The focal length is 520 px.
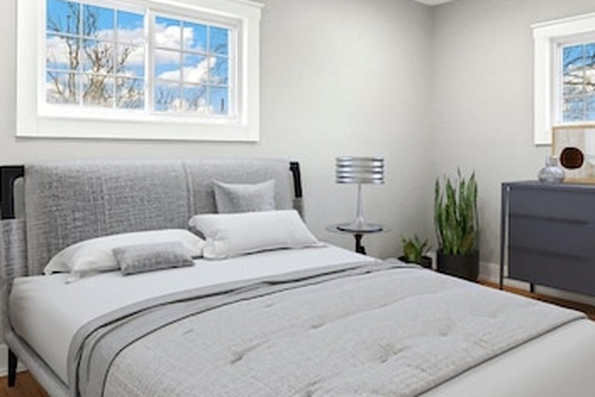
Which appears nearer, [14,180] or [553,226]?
[14,180]

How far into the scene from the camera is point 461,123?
15.5 ft

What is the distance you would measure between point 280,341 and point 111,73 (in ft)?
7.74

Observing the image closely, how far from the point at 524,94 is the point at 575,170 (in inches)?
31.4

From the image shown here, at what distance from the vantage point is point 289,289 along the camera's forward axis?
226cm

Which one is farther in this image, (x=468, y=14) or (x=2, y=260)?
(x=468, y=14)

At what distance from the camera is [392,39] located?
4.65m

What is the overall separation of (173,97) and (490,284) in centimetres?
307

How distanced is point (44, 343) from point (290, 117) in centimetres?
231

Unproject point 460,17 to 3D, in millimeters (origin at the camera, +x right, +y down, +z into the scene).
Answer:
(1553, -1718, 4683)

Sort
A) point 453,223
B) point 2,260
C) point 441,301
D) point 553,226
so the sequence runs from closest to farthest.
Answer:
point 441,301 < point 2,260 < point 553,226 < point 453,223

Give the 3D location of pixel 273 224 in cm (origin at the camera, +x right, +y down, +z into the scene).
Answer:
(-13, 15, 315)

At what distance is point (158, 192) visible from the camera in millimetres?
3188

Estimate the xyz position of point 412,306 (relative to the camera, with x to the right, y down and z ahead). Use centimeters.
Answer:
(44, 40, 197)

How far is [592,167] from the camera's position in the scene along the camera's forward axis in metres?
3.77

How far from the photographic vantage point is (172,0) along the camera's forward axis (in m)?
3.37

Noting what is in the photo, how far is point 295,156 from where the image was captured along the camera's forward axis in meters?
4.06

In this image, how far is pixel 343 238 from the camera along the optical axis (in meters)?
4.43

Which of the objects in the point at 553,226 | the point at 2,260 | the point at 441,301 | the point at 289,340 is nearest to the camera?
the point at 289,340

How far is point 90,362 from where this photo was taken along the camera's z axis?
5.99 ft

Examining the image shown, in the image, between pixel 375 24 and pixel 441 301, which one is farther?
pixel 375 24

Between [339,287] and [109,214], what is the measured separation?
1.45 m

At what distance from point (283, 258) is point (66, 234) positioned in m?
1.13
